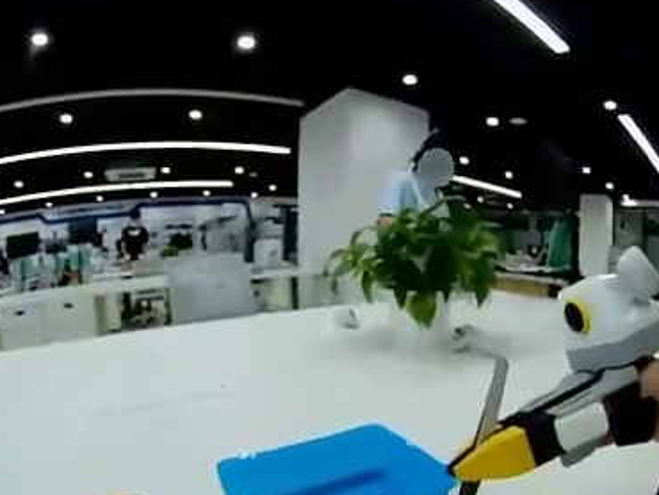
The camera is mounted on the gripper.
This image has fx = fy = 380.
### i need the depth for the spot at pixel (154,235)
Estimated at 471.4 centimeters.

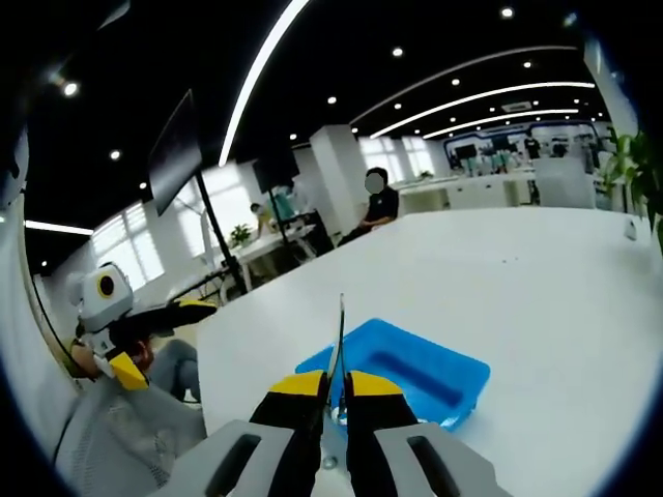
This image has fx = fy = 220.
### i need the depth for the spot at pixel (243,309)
Estimated at 60.3 centimeters.

